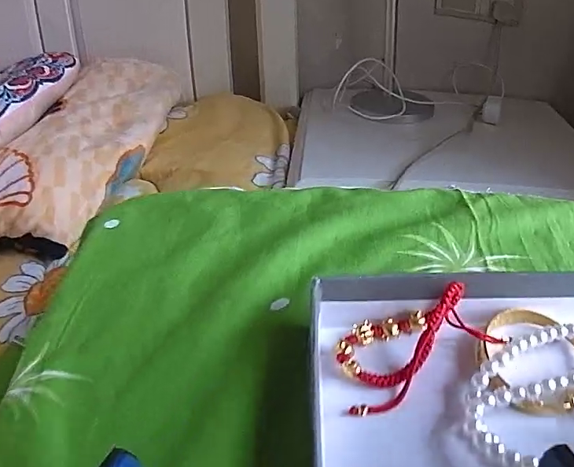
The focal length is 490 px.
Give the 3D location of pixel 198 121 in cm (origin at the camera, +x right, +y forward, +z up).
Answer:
(-15.3, 81.4, 19.5)

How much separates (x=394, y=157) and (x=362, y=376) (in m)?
0.529

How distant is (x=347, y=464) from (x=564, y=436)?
9.5cm

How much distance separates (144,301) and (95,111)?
562mm

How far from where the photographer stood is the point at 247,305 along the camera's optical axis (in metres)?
0.248

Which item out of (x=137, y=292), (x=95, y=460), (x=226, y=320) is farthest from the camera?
(x=137, y=292)

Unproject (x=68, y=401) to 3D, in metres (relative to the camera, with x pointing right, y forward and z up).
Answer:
(-0.107, 0.206, -0.075)

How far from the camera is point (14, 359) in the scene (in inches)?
16.70

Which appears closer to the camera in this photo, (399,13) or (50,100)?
(50,100)

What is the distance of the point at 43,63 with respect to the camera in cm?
72.2

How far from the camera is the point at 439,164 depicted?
2.172ft

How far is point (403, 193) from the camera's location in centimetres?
32.6

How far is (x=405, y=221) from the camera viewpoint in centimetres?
29.9

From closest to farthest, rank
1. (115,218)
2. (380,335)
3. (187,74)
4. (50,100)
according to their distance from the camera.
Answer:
(380,335), (115,218), (50,100), (187,74)

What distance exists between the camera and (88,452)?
0.601ft

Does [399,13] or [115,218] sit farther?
[399,13]

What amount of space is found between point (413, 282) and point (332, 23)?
77.7cm

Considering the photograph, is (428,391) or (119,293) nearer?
(428,391)

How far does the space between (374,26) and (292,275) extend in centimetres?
75.0

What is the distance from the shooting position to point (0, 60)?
88.2 cm

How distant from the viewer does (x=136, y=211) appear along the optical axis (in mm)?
336

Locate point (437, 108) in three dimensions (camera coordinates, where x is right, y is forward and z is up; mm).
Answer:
(266, 835, 235)

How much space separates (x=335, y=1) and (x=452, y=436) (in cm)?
84.9
